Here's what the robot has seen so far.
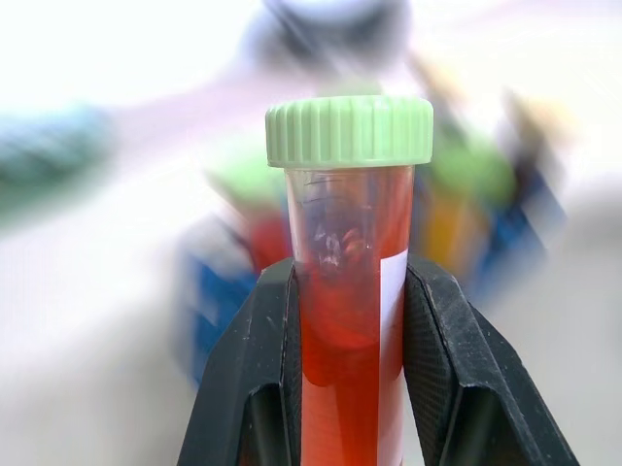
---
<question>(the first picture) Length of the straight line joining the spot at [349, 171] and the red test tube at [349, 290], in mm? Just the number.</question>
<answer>24</answer>
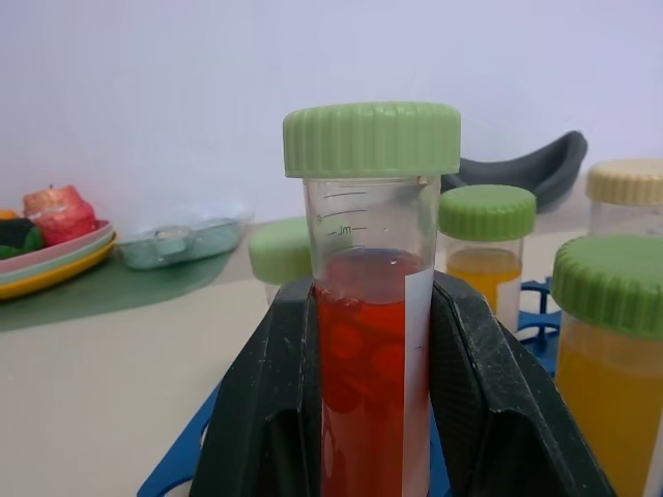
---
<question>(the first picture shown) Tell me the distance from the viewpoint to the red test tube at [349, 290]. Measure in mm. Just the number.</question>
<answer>78</answer>
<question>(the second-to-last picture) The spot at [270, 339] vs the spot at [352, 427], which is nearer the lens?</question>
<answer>spot at [270, 339]</answer>
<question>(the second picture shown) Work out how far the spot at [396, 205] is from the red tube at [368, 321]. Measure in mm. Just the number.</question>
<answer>23</answer>
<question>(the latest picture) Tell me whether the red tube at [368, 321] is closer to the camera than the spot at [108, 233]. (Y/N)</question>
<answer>Y.</answer>
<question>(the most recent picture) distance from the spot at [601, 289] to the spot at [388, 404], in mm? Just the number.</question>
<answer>57</answer>
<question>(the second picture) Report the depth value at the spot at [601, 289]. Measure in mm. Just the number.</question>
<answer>94</answer>
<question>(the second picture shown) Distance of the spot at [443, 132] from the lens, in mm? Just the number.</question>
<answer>72</answer>
